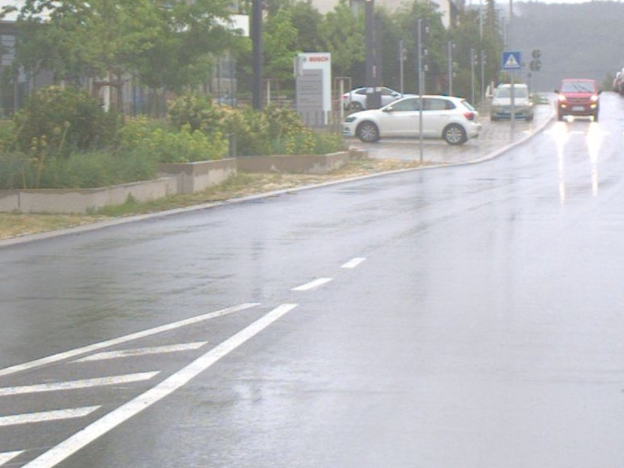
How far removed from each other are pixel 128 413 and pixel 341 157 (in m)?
41.7

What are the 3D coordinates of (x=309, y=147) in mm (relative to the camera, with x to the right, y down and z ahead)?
(-48, -1678, 54829)

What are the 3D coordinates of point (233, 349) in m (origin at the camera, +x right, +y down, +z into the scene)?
(-0.46, 0.68, 16.48)

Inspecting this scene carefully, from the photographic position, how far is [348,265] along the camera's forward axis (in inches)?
939

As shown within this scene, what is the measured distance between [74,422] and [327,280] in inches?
397

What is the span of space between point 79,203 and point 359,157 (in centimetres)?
2193

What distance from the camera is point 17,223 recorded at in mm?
29731

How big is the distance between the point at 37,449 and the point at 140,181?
25.3m

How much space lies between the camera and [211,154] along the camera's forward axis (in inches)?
1773

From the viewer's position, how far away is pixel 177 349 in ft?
53.7

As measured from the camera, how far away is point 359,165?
52.5 metres

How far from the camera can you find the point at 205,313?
1915 cm

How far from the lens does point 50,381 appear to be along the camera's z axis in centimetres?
1466

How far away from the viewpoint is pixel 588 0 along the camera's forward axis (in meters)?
12.0

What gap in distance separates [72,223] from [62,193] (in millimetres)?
5297

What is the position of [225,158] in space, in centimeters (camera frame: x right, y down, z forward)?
(-143, -125, 4622)

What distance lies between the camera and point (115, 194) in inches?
1398

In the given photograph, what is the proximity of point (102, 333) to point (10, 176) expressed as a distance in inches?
742
